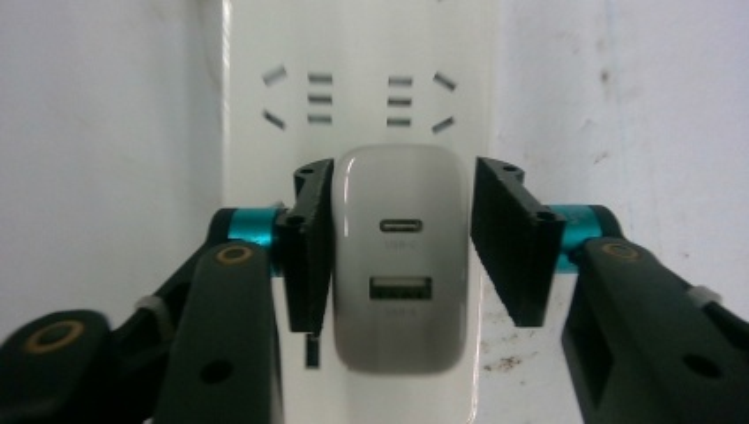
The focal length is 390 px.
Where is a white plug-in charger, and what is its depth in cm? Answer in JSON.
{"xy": [398, 181], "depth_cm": 8.5}
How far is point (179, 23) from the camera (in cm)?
14.7
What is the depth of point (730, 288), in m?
0.163
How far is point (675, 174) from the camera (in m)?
0.158
